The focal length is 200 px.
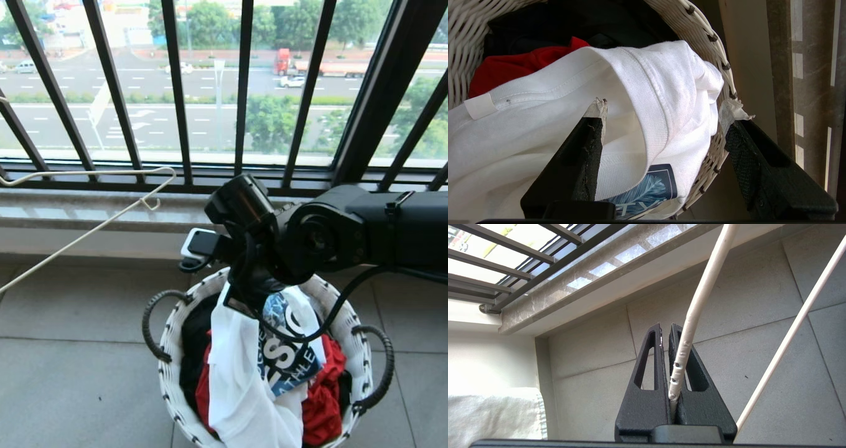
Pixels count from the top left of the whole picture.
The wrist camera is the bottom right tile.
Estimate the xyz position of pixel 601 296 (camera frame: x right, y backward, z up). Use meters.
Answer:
(-0.172, -0.772, 0.161)

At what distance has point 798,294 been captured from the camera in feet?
1.939

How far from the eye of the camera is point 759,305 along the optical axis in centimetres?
64.3

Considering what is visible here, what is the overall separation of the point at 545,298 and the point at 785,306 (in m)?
0.814

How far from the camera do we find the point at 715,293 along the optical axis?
2.324 feet

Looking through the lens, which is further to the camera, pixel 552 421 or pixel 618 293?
pixel 552 421

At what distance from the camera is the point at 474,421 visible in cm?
40.6

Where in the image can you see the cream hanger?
(696,307)

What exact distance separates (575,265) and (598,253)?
0.099 metres

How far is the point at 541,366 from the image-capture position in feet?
3.631

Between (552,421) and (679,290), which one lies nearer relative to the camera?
(679,290)

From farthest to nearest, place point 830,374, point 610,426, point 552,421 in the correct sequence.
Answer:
point 552,421, point 610,426, point 830,374

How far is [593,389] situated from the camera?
1.003 m

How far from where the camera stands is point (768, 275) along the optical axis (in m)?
0.630

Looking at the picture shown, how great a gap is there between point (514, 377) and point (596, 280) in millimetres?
699

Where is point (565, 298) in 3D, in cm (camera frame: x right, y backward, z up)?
(-28.5, -70.7, 14.1)

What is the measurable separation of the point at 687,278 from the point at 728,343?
0.920ft

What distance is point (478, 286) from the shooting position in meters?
0.709
